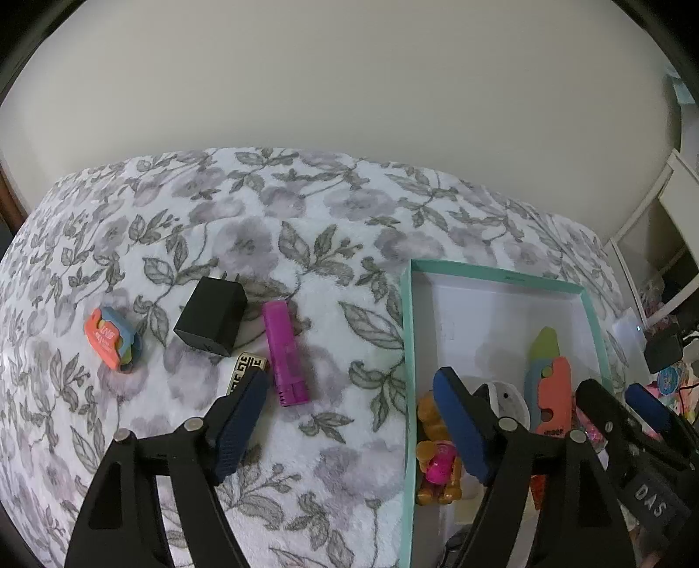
Measured across, the purple lighter at x=286, y=354 comes to 0.02m.
A straight line from the purple lighter at x=286, y=354 to the black charger at x=212, y=316 would be 0.06m long.
From the look of it, the black charger at x=212, y=316 is 0.17m from the camera.
